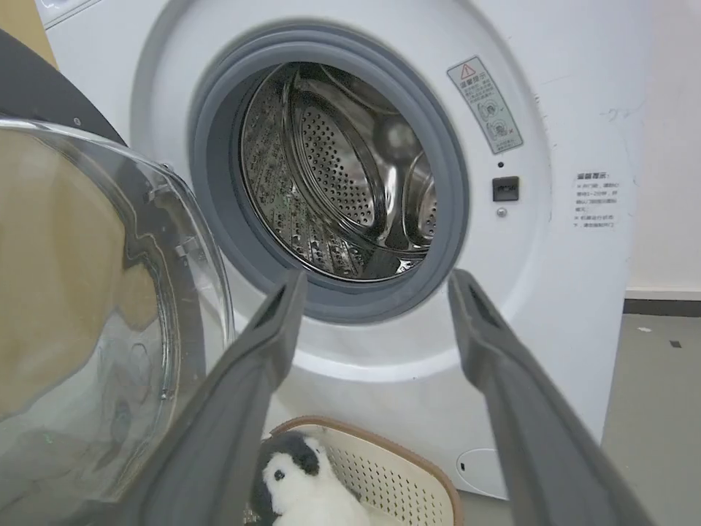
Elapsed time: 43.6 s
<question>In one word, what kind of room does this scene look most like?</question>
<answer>Laundry</answer>
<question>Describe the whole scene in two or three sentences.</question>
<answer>A white front-loading washing machine stands with its round door swung open to the left, showing an empty metal drum inside a grey rubber seal. Below the opening, a light-coloured basket holds a black-and-white plush toy. Two grey gripper fingers reach in from the bottom of the view, and a grey floor is visible on the right.</answer>
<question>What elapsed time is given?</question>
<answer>The elapsed time is 43.6 s.</answer>
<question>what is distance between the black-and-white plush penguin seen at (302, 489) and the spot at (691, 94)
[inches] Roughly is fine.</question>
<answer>35 in.</answer>
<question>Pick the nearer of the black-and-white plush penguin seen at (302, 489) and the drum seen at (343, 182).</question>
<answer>The black-and-white plush penguin.</answer>
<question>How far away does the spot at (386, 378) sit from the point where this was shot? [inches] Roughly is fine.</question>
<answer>19 in.</answer>
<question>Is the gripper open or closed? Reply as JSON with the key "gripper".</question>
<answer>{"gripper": "open"}</answer>
